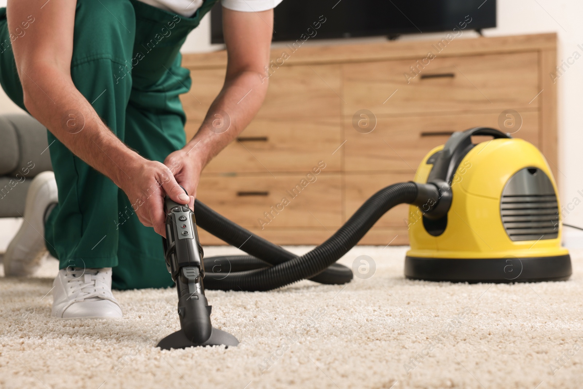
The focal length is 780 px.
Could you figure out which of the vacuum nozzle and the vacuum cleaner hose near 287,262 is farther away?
the vacuum cleaner hose
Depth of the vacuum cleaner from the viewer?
approx. 5.9 ft
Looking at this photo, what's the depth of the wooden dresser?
approx. 9.7 ft
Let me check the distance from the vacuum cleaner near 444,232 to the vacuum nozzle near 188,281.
approx. 2.5 ft
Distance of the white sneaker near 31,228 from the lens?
approx. 6.6 ft
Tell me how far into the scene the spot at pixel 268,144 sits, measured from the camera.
approx. 9.9 ft
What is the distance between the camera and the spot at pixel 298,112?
approx. 9.8 ft
